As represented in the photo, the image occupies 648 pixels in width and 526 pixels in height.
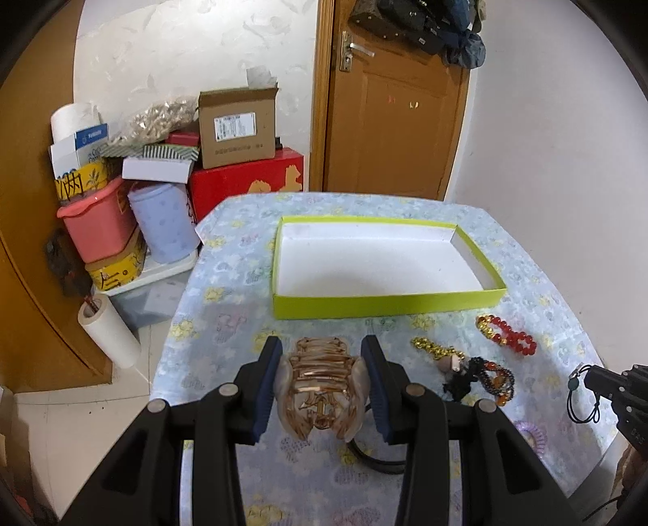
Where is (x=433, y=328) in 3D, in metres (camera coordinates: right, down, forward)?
(0.120, 0.054, 0.240)

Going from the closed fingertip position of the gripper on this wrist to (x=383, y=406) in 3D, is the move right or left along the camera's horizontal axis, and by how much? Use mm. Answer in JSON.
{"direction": "right", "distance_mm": 21}

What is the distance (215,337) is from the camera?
0.718 ft

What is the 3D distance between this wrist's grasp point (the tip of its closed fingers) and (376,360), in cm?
4.5

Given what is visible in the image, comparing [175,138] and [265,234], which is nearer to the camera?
[265,234]

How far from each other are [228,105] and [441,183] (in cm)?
125.5

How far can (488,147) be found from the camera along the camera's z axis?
1.027m

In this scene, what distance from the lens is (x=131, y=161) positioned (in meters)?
0.471

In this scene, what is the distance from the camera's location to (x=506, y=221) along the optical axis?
1065 mm

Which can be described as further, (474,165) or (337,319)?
(474,165)

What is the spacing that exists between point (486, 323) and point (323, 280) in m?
0.199

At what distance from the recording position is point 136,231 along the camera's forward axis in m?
0.663

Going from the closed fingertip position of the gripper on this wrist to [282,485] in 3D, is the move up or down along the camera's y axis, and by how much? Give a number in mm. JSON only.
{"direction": "down", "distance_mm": 110}

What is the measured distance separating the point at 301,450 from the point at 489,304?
0.267 meters

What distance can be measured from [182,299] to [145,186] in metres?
0.549

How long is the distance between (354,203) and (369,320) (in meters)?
0.273

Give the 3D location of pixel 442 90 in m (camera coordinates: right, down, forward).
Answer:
(0.626, -0.963, 0.891)

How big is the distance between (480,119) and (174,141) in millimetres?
1515

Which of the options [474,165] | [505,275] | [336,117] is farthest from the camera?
[474,165]

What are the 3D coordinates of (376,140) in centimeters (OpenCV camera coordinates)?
(25.2, -61.5, 97.6)

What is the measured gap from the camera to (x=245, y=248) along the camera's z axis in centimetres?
32.8

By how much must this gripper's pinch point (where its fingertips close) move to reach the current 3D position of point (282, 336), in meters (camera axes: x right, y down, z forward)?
(-0.035, 0.020, 0.096)

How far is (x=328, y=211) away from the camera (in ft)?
1.367

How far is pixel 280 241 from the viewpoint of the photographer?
0.305 meters

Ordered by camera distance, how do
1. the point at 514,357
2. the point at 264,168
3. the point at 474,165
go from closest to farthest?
the point at 514,357 < the point at 264,168 < the point at 474,165

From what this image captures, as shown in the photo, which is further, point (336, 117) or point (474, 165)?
point (474, 165)

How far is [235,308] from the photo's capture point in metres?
0.248
